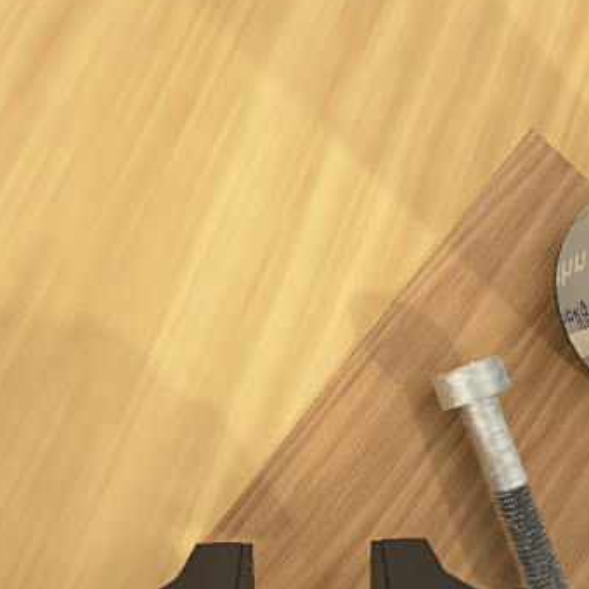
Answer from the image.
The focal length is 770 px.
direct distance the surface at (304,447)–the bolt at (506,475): 42 mm
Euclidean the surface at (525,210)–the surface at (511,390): 43 mm
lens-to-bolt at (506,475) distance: 152 mm
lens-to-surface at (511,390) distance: 169 mm
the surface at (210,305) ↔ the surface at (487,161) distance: 75 mm
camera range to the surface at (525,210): 181 mm
